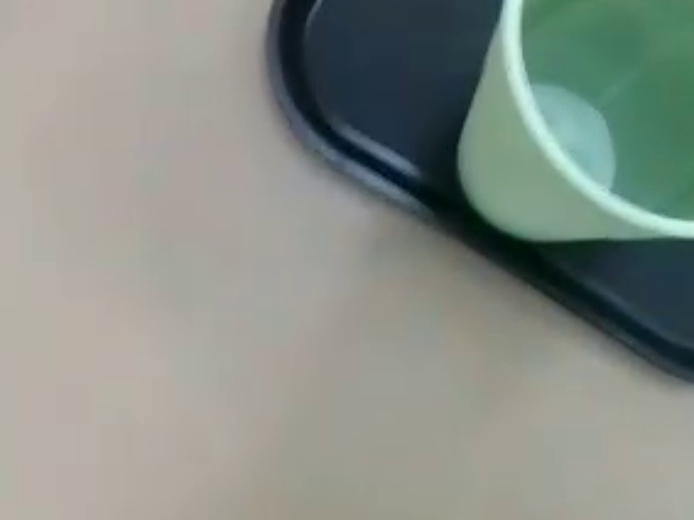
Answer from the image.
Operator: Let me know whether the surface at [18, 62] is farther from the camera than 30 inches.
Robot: no
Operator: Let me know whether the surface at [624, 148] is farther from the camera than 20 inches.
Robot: no
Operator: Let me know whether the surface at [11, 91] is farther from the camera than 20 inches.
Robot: no
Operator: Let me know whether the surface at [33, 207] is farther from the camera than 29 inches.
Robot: no
